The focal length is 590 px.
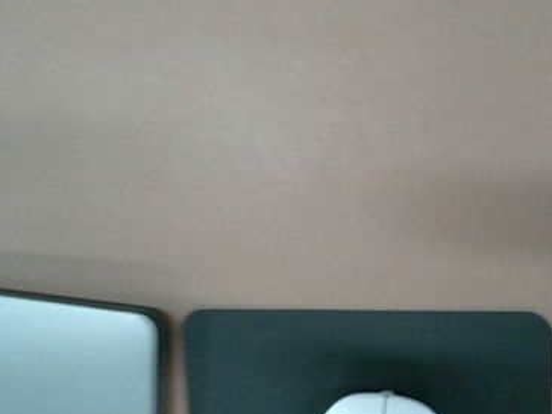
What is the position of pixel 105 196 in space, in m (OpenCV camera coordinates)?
(-0.077, -0.004, 0.278)

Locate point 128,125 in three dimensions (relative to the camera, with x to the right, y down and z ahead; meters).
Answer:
(-0.065, -0.036, 0.272)

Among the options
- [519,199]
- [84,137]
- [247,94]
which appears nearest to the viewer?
[519,199]

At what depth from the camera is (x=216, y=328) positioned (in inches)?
10.54

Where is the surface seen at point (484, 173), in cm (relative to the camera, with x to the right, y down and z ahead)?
(8.5, -1.4, 23.3)

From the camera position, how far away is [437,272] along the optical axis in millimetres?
240

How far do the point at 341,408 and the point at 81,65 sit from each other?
189 millimetres

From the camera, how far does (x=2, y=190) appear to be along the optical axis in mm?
291

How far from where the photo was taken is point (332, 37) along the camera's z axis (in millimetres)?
245

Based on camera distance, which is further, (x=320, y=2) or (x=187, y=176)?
(x=187, y=176)

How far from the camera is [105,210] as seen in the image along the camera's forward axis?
278mm

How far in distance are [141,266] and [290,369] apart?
0.270 ft

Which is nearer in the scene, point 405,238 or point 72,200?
point 405,238

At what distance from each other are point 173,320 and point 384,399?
102mm

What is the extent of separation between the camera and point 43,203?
28.6 cm

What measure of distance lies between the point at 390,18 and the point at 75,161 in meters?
0.154

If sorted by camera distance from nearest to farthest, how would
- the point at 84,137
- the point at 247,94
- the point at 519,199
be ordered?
the point at 519,199 → the point at 247,94 → the point at 84,137

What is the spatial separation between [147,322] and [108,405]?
0.149 ft

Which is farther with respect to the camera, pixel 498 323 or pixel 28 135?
pixel 28 135

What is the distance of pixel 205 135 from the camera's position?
263 mm

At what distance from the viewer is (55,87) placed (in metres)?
0.280

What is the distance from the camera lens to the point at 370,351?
0.250 meters

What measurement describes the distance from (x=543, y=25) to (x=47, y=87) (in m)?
0.216
